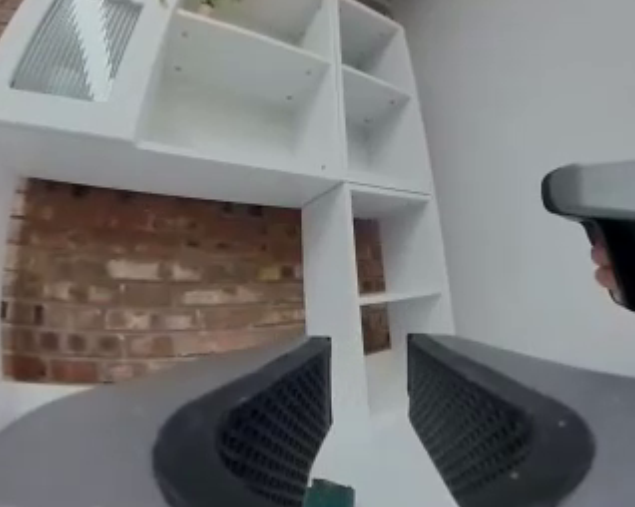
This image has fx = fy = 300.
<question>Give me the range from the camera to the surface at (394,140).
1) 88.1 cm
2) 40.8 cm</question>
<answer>1)</answer>
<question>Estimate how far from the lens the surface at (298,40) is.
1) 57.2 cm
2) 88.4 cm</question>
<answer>2)</answer>
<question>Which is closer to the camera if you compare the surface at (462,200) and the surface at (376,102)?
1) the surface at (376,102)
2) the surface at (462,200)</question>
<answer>1)</answer>
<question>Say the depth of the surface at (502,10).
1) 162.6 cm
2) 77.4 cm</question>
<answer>2)</answer>
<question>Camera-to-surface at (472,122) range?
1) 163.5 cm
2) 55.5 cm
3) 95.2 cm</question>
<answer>3)</answer>
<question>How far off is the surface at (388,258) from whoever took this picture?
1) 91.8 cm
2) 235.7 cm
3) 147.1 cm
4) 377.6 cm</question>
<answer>1)</answer>
